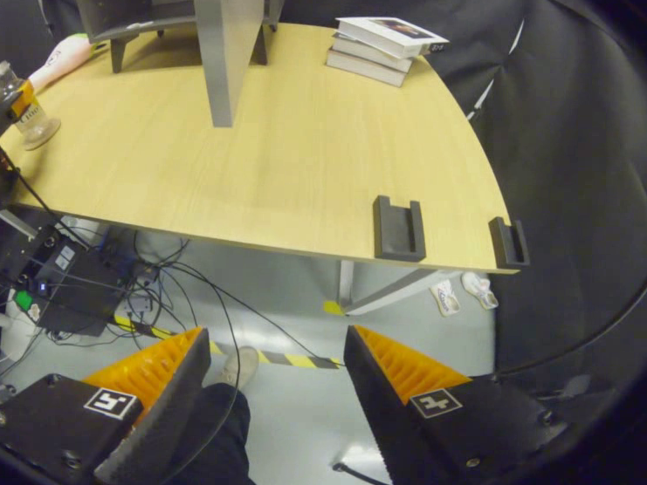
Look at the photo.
What's the distance to the spot at pixel (245, 314) from the camera position in m? Answer in a sentence. The spot at pixel (245, 314) has a depth from the camera of 0.868 metres.
Check if the spot at pixel (370, 271) is closer to camera than the spot at pixel (393, 393). no
Of the spot at pixel (491, 111) and the spot at pixel (214, 219), which is a longer way from the camera? Answer in a sentence. Ranking the spot at pixel (491, 111) and the spot at pixel (214, 219) by depth, the farther comes out as the spot at pixel (491, 111).
The spot at pixel (393, 358) and the spot at pixel (479, 92): which one is nearer to the camera? Answer in a sentence. From the camera's viewpoint, the closer of the spot at pixel (393, 358) and the spot at pixel (479, 92) is the spot at pixel (393, 358).
What's the length of the vector from the spot at pixel (393, 358) to the spot at pixel (370, 271) in m? Answer in a sentence. In the real scene, the spot at pixel (393, 358) and the spot at pixel (370, 271) are separated by 0.926 metres, point to point.
What is the distance between the spot at pixel (214, 219) and the spot at pixel (393, 393), measured point to point in m? Answer in a sentence. The Euclidean distance from the spot at pixel (214, 219) to the spot at pixel (393, 393) measures 0.221 metres.
What's the distance between the spot at pixel (479, 92) and the spot at pixel (491, 111) in m? Answer in a sentence. A straight line from the spot at pixel (479, 92) to the spot at pixel (491, 111) would be 0.089 metres long.
